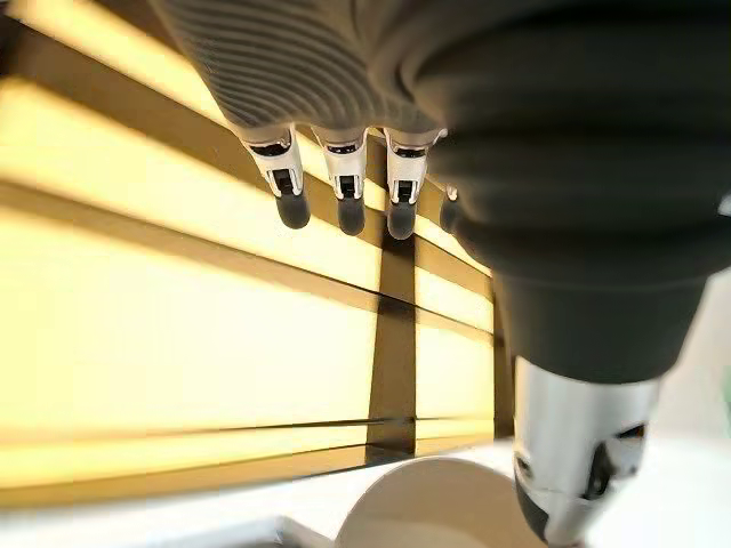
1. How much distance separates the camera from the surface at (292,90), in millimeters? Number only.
85
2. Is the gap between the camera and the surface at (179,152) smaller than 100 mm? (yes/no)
No
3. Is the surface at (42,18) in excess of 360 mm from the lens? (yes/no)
No
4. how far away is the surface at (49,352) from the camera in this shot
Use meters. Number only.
0.172
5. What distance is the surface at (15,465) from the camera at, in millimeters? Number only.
165
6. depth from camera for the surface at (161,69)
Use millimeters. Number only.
194
